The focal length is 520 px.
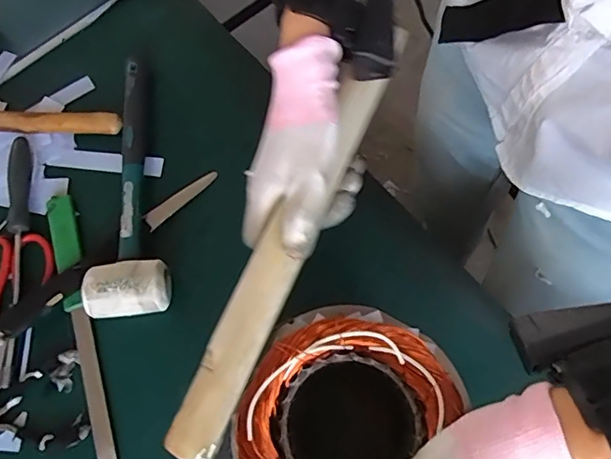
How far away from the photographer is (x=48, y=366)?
46.5 centimetres

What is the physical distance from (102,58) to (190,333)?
1.107ft

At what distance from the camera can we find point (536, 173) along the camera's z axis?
39.1cm

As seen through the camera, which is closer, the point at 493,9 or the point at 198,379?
the point at 198,379

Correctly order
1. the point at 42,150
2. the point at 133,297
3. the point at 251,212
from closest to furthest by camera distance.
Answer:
the point at 251,212 → the point at 133,297 → the point at 42,150

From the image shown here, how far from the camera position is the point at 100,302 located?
0.447m

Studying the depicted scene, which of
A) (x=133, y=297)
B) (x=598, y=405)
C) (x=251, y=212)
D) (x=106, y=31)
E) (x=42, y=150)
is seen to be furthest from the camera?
(x=106, y=31)

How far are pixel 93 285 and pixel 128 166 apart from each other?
128mm

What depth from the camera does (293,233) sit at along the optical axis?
12.97 inches

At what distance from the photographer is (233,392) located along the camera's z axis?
0.312m

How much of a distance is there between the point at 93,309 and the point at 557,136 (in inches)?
15.55

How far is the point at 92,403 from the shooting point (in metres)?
0.453

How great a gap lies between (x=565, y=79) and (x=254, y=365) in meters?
0.279

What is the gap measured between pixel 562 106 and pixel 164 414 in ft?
1.302

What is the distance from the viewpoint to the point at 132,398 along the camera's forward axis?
0.452 m

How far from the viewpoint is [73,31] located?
59.5 centimetres

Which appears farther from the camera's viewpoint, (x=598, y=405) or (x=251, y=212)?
(x=251, y=212)

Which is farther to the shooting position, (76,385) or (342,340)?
(76,385)

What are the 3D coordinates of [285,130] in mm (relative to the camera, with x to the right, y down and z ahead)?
(-14, -67, 345)

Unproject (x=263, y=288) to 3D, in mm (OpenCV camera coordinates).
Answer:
(-27, 37, 331)

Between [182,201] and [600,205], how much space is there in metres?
0.366

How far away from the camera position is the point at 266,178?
1.161ft

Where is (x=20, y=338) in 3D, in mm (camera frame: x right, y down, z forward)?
(-257, 98, 460)
